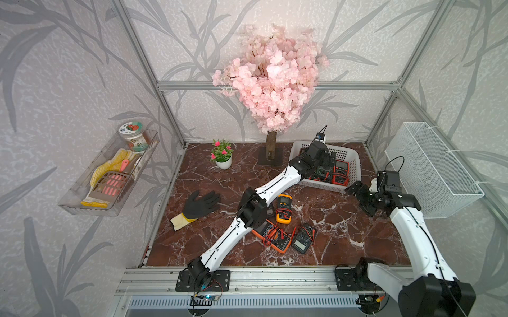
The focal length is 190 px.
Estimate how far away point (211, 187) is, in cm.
103.3
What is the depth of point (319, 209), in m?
0.95
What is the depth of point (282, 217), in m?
0.88
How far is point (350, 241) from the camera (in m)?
0.85
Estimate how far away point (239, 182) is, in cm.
104.5
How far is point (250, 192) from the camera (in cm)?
65.9
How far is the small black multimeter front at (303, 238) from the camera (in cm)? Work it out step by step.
Edge pixels: (303, 223), (303, 253)
Physical span: about 11.9 cm
Apparent span = 253 - 223 = 30 px
Distance from the camera = focal length * physical span / apparent span = 190 * 11.9 / 30 = 75.4 cm
